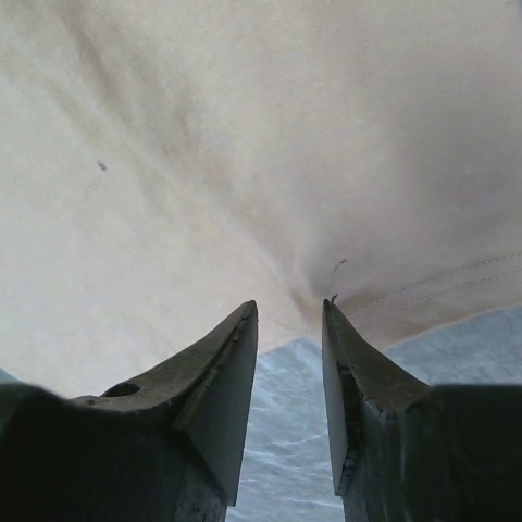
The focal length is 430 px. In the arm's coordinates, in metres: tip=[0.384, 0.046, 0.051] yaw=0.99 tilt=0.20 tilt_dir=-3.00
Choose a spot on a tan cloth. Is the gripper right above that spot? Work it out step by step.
Tan cloth: at (168, 162)
Spot straight below the gripper: (303, 243)
Error right in the image ~ -0.051 m
Error up in the image ~ 0.034 m
Image right, in the arm's axes = (cos(yaw), sin(yaw)) = (cos(0.99), sin(0.99)) = (0.549, 0.836)
Image up, in the arm's axes = (-sin(yaw), cos(yaw)) = (-0.836, 0.549)
Move = error right * image right + error up * image up = -0.051 * (0.549, 0.836) + 0.034 * (-0.836, 0.549) = (-0.056, -0.024) m
New position = tip + move = (0.384, 0.046) + (-0.056, -0.024) = (0.328, 0.022) m
Distance to move = sqrt((-0.056)**2 + (-0.024)**2) = 0.061 m
Lined up (within 0.02 m)? 0.061 >= 0.02, so no
